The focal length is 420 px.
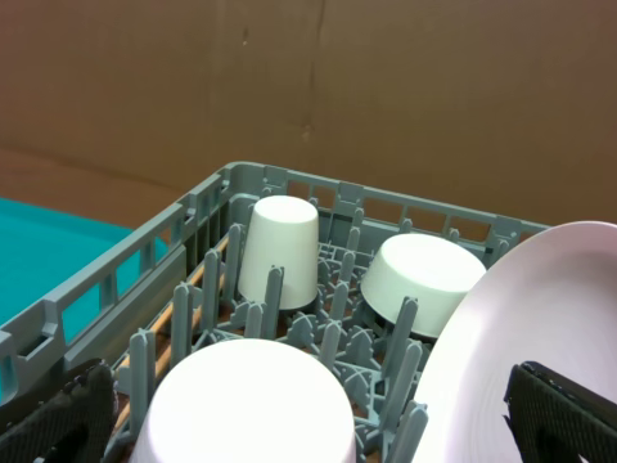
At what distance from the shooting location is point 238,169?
504 millimetres

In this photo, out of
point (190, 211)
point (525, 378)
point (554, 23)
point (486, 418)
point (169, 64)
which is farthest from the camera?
point (169, 64)

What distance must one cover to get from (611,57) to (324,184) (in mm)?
371

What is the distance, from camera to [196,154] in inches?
25.40

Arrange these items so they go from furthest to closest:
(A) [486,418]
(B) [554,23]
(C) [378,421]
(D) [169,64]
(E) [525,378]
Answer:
(D) [169,64] > (B) [554,23] > (C) [378,421] > (A) [486,418] > (E) [525,378]

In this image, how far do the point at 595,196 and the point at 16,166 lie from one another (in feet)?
2.791

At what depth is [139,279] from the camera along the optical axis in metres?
0.329

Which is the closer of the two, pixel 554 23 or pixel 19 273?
pixel 19 273

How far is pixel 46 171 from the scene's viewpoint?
2.151 feet

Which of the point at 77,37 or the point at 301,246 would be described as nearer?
the point at 301,246

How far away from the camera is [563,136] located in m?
0.529

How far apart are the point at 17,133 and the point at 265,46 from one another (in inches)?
18.72

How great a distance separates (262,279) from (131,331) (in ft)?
0.362

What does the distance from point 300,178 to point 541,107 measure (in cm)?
31.8

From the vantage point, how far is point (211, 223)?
0.468 meters

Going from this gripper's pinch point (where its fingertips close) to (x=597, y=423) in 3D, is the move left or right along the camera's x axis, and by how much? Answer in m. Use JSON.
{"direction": "right", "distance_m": 0.046}

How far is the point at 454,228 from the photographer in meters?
0.540

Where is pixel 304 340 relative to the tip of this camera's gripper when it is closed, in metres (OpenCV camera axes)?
(-0.004, 0.059, 0.264)

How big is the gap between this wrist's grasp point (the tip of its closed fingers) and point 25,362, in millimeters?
191

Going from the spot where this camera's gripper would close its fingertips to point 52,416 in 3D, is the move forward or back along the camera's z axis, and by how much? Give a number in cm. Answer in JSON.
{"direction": "back", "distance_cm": 2.2}

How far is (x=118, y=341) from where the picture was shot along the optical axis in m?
0.309

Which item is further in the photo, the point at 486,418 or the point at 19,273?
the point at 19,273

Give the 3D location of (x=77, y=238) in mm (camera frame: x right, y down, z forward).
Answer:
(-268, 8, 483)

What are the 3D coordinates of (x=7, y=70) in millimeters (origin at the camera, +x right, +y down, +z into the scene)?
(-488, -261, 671)

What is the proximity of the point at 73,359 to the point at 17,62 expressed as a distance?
24.63 inches

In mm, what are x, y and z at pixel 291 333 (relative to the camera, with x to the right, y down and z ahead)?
(-15, 87, 357)

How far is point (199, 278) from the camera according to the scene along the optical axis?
1.359 ft
